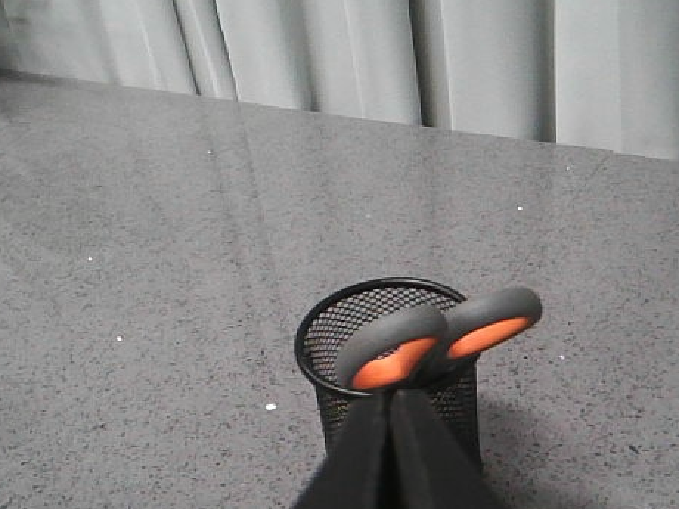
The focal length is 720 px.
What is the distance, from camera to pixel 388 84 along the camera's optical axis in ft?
2.619

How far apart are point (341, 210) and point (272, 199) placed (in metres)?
0.075

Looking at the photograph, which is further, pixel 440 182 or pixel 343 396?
pixel 440 182

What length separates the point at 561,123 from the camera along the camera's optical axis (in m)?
0.717

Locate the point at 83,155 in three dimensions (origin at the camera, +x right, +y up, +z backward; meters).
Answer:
(-0.289, 0.112, -0.848)

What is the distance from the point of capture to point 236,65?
0.920 m

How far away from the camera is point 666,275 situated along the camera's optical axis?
507mm

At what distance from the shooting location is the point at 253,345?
50.1cm

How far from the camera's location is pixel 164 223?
0.677 metres

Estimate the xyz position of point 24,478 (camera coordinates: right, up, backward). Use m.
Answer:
(-0.175, -0.125, -0.422)

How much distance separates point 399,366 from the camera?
0.921ft

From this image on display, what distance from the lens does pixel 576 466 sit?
374 millimetres

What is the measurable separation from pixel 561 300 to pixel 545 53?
0.322 metres

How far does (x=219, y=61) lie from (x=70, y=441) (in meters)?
0.612

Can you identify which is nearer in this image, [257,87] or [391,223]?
[391,223]

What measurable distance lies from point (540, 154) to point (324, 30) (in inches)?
11.69

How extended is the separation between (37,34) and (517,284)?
3.027ft

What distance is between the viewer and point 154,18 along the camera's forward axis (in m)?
0.955

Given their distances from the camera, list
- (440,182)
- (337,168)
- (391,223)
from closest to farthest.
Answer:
(391,223) < (440,182) < (337,168)

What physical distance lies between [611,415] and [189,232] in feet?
1.313

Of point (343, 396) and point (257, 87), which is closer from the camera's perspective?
point (343, 396)

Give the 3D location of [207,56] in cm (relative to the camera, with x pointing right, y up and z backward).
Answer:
(-16.8, 25.3, -94.1)

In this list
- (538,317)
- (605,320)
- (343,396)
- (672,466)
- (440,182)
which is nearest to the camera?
(538,317)
